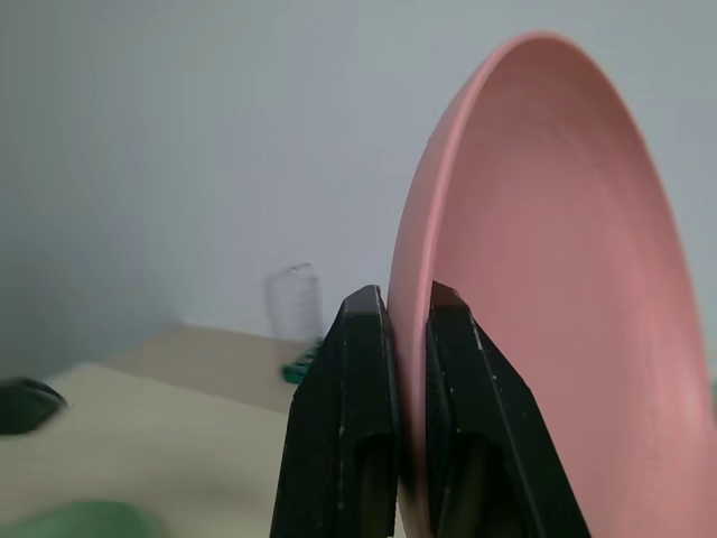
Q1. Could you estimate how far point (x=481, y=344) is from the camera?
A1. approximately 67 millimeters

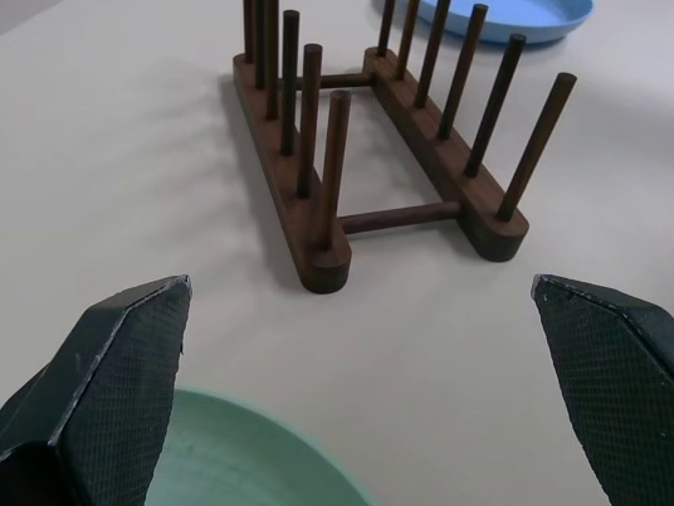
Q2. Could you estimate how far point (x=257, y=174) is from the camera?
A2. approximately 281 millimeters

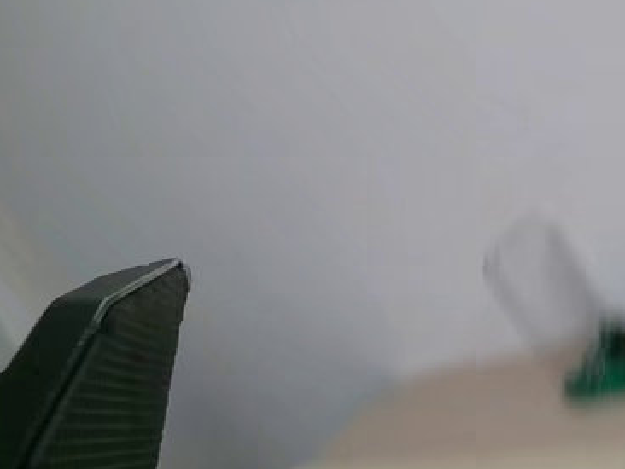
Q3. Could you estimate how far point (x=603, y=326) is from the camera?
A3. approximately 647 millimeters

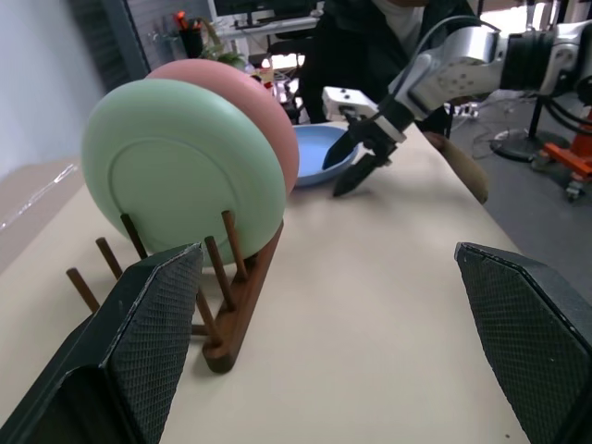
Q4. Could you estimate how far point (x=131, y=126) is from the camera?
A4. approximately 273 millimeters

